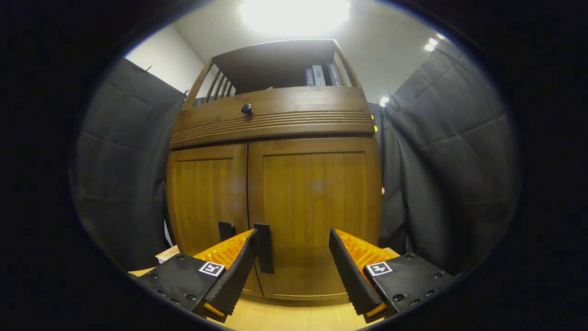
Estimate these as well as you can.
Depth reading at the spot at (386, 156)? I need it in millimetres. Roughly is fine.

1069

Please compare the spot at (335, 99) and the spot at (406, 116) and say which is nearer to the camera.

spot at (335, 99)

Please verify whether the lens is less than 600 mm from the spot at (284, 228).

yes

How far away from the viewer does the spot at (369, 211) sit? I need it in millimetres. Roughly is fine.

258

Tell me the distance from the camera to the spot at (195, 208). I need it in millimetres. Roughly is fine.

298

how far away is the spot at (406, 116) from the spot at (284, 228)
I need it in millimetres. Roughly is fine.

1207

distance camera the spot at (308, 133)
I need it in millimetres. Roughly is fine.

291

